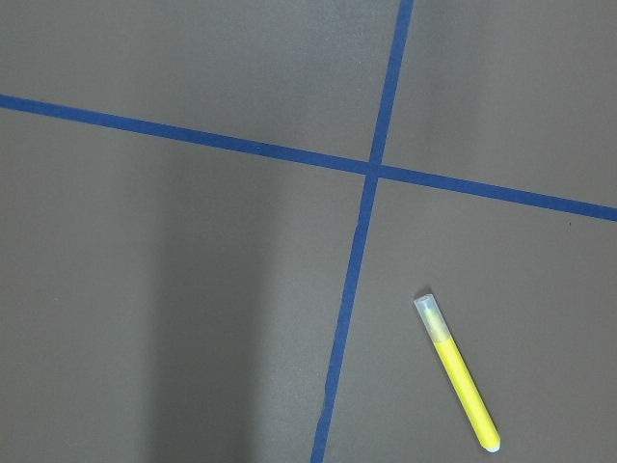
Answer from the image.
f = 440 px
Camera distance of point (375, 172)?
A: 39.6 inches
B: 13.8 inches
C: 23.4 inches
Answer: B
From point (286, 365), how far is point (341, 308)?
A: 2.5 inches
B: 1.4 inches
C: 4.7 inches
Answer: A
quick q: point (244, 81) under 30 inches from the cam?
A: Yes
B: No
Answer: A
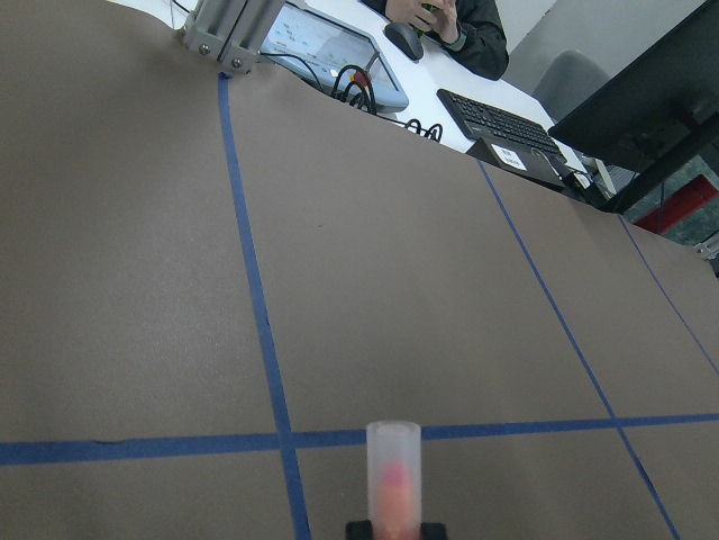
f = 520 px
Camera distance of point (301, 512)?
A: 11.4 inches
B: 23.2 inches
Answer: A
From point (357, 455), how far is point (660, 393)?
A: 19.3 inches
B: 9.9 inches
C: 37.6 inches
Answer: A
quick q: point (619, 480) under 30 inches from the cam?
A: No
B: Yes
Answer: B
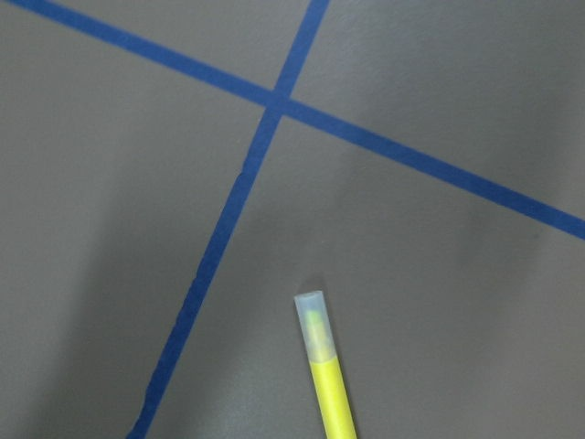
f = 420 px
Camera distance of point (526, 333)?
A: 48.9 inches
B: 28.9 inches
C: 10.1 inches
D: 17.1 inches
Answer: C
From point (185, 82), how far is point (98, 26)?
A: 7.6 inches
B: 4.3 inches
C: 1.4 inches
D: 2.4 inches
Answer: D
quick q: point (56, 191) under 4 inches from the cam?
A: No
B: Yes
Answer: A
